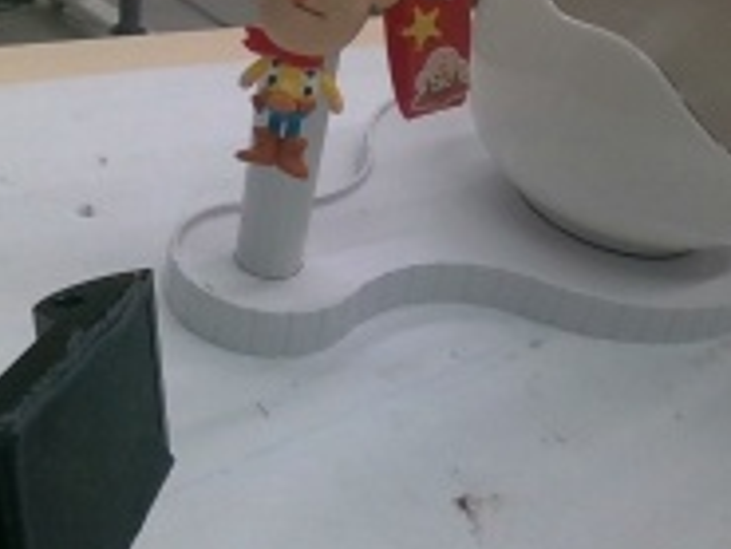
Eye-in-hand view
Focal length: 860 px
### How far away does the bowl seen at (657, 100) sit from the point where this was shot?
About 24.6 cm from the camera.

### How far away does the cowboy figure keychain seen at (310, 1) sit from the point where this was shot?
About 17.2 cm from the camera.

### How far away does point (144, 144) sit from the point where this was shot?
About 32.4 cm from the camera.

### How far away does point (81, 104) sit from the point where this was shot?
About 33.8 cm from the camera.

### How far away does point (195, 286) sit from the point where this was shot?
About 24.0 cm from the camera.

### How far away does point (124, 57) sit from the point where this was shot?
About 40.2 cm from the camera.

